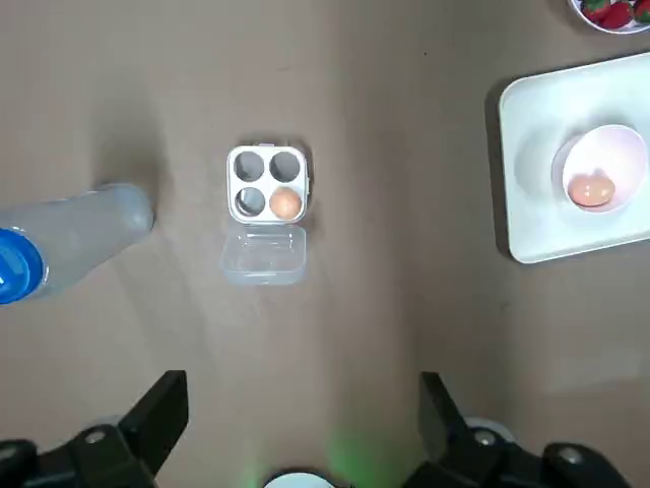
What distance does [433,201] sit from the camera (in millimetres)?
571

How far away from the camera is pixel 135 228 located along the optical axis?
0.502 meters

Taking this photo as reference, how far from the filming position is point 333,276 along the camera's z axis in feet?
1.940

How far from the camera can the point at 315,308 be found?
1.977 ft

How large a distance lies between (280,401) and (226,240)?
0.281 metres

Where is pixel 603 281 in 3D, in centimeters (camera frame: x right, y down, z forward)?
(43.9, 5.0, 61.9)

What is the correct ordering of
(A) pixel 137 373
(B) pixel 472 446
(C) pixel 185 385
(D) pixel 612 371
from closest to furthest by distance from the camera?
(B) pixel 472 446
(C) pixel 185 385
(A) pixel 137 373
(D) pixel 612 371

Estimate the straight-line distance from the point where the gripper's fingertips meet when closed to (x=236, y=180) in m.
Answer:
0.409

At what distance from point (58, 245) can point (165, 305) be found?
0.822 ft

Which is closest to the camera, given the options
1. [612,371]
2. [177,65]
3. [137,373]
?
[177,65]

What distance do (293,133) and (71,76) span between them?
29.1 centimetres

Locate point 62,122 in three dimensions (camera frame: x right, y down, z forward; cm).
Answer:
(-34.8, -16.8, 51.5)

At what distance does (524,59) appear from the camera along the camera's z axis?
0.528m

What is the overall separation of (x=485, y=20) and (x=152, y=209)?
516 millimetres

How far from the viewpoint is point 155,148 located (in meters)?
0.531

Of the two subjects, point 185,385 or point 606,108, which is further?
point 606,108

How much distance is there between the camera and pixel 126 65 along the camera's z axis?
0.502 meters

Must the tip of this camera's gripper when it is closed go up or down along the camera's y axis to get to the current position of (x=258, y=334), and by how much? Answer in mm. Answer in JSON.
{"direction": "down", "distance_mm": 81}

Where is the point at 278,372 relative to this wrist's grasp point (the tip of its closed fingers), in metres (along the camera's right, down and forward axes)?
(-0.068, 0.145, 0.470)

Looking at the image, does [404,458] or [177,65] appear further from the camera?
[404,458]

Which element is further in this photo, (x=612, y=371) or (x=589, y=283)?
(x=612, y=371)

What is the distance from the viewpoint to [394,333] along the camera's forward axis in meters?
0.620

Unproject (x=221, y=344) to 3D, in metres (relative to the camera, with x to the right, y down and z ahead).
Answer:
(-0.162, 0.146, 0.609)

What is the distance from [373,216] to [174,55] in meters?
0.338

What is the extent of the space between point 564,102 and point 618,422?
0.559m

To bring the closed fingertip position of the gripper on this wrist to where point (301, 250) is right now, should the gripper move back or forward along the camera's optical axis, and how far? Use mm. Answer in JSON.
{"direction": "forward", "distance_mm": 349}

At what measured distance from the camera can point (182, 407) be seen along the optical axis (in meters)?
0.138
